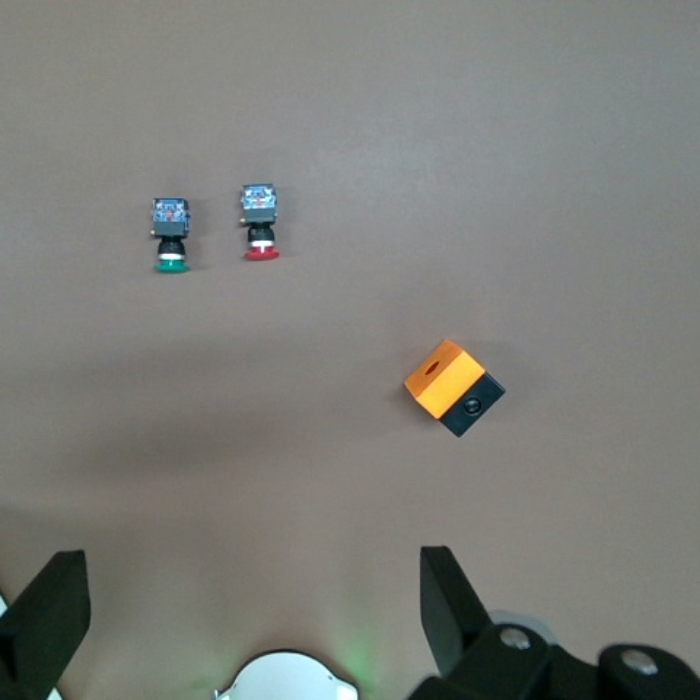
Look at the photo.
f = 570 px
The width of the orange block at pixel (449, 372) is 0.07 m.
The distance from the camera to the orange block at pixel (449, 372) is 0.59 m.
